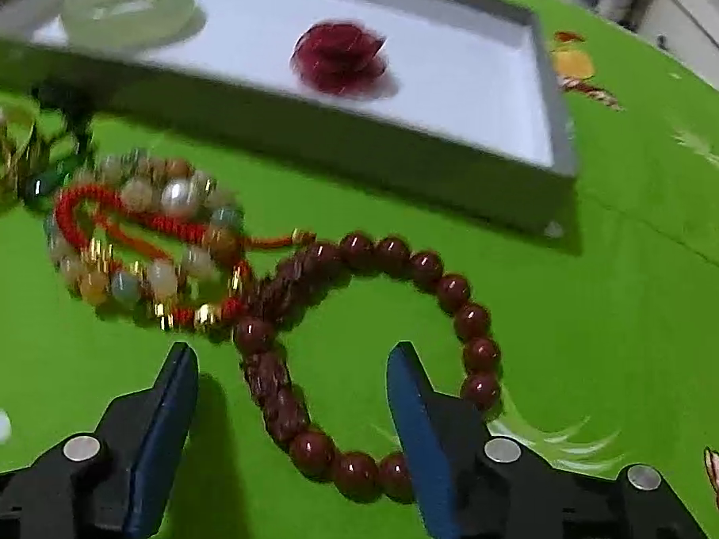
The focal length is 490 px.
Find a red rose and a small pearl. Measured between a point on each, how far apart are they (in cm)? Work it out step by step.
Red rose: at (334, 58), depth ≈ 21.3 cm
Small pearl: at (180, 197), depth ≈ 15.7 cm
Offset in the image plane ≈ 8.9 cm
Depth offset = 21.3 − 15.7 = 5.6 cm
Straight-line distance = √(offset in the image plane² + depth offset²) = √(8.9² + 5.6²) = 10.5 cm
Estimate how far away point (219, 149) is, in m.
0.188
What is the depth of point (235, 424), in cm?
12.2
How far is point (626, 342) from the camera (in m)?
0.148
